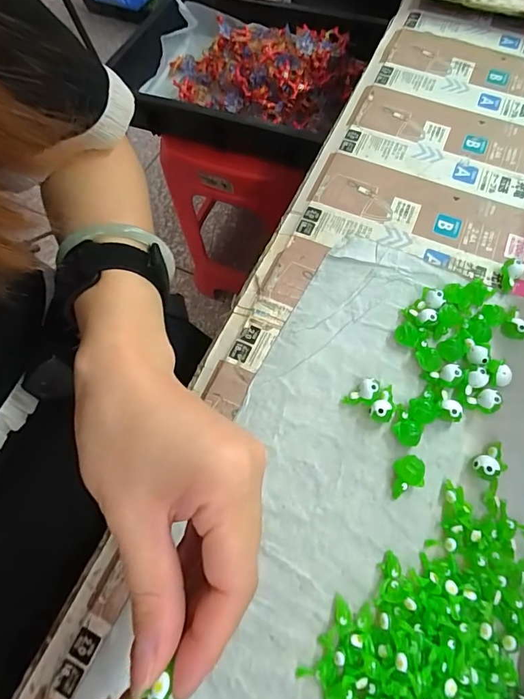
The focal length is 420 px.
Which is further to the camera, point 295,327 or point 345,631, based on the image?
point 295,327

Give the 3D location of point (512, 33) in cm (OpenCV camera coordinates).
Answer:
(26.2, -32.9, 36.5)

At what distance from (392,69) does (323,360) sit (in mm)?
310

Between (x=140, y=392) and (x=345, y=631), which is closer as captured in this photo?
(x=140, y=392)

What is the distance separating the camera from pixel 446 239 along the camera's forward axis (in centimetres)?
30.8

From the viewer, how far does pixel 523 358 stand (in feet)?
0.881

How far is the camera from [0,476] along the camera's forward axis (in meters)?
0.292

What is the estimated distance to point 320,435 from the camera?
0.910 feet

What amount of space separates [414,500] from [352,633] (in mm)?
74

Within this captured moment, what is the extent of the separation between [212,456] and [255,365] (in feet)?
0.464

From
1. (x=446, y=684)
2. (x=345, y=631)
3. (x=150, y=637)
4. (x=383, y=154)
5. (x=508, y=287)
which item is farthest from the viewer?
(x=383, y=154)

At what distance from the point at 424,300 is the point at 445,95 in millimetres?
229

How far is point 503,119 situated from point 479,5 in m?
0.145

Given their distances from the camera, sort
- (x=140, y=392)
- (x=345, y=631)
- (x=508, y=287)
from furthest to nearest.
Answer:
(x=508, y=287) → (x=345, y=631) → (x=140, y=392)

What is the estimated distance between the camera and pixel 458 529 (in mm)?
244

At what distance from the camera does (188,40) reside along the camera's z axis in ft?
2.699

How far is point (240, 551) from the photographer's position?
6.17 inches

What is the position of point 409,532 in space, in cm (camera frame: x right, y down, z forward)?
(8.8, 10.3, 25.4)

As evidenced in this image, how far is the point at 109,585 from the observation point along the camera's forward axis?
0.272m

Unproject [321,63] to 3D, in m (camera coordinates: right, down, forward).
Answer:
(0.102, -0.487, 0.641)

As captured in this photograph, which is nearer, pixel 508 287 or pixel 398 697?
pixel 398 697

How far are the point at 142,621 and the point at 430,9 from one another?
554mm

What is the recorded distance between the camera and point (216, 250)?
1318mm
